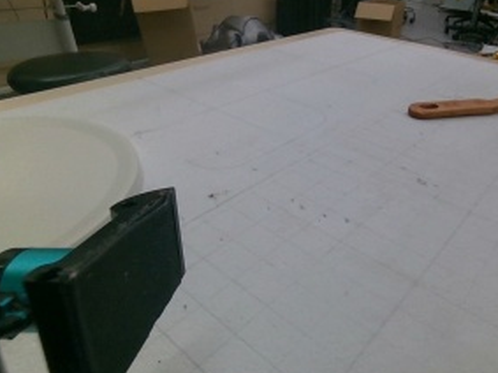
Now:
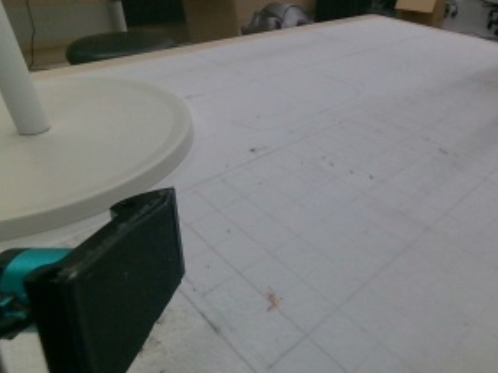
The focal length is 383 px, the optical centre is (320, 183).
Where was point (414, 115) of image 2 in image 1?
[387, 140]
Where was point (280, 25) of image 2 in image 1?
[240, 38]
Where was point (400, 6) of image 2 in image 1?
[360, 15]
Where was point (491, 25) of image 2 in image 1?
[448, 30]
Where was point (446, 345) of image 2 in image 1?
out of view
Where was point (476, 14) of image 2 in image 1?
[432, 20]
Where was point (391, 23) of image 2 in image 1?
[353, 37]
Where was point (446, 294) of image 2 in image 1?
[445, 370]
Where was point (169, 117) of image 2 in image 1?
[113, 162]
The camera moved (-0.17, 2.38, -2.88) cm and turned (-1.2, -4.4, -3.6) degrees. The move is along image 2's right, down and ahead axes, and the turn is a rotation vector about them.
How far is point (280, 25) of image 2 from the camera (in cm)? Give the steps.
Same point in image 1: (240, 38)
Lens distortion: small
Without the rotation = (240, 38) rotated by (1.2, 4.4, 3.6) degrees = (279, 27)
Parallax in y = 27 - 25 = 2 px, too small to triangulate
Estimated depth ≈ 242.9 cm
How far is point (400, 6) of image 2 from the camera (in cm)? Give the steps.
Same point in image 1: (360, 15)
Lens distortion: small
Without the rotation = (360, 15) rotated by (1.2, 4.4, 3.6) degrees = (402, 7)
Parallax in x = 402 - 400 = 2 px, too small to triangulate
Estimated depth ≈ 279.7 cm
